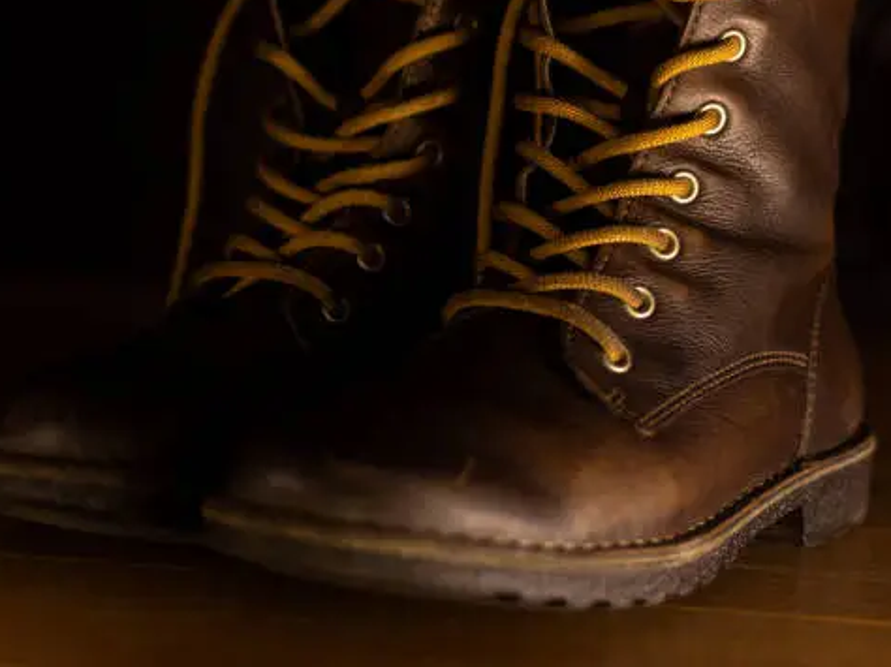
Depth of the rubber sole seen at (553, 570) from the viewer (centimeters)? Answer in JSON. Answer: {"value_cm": 75.1}
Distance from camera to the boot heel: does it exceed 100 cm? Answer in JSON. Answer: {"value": false}
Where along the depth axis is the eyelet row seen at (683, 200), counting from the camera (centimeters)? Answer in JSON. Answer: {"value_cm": 80.2}
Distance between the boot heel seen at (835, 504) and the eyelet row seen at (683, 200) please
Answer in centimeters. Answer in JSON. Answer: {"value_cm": 13.0}
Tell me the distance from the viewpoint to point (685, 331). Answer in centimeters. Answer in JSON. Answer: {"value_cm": 80.3}
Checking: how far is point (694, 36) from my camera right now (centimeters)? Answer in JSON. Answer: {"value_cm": 79.8}
